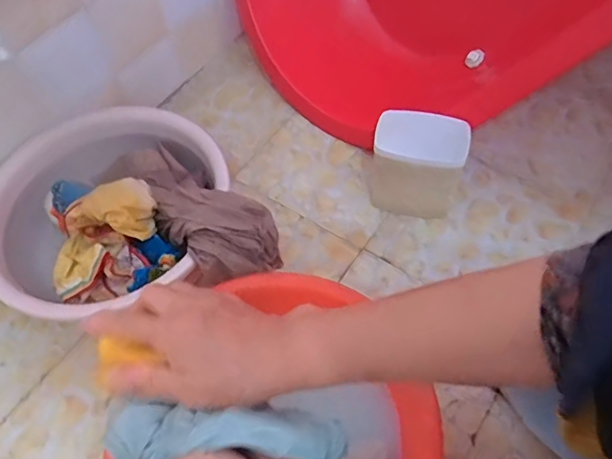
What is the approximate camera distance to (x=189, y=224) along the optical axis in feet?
2.402

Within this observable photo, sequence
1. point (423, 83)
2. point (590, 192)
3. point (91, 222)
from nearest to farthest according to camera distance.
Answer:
point (91, 222) < point (590, 192) < point (423, 83)

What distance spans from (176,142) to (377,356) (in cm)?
66.3

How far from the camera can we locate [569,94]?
1057 millimetres

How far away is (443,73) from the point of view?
1.014 meters

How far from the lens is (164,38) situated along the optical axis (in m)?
1.005

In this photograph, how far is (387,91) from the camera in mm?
1035

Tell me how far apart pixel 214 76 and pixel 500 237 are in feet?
2.220

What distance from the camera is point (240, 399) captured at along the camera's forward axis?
34.4 cm

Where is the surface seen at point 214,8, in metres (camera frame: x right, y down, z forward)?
(-0.185, -0.445, 1.042)

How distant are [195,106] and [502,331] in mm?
932

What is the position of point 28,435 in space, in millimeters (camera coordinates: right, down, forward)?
(-420, 312, 783)

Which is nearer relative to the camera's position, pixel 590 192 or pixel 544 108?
pixel 590 192

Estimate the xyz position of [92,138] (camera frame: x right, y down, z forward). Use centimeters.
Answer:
(-37.0, -15.8, 89.7)

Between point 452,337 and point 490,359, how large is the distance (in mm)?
26

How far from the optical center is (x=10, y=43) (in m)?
0.829

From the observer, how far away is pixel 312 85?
1.016 meters

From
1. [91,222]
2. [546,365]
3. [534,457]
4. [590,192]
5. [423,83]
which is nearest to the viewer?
[546,365]

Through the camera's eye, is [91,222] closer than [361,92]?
Yes

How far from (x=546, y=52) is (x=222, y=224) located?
619 mm

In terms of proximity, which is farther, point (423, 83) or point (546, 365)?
point (423, 83)

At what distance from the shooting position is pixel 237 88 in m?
1.114

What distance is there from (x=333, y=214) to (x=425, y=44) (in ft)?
1.475
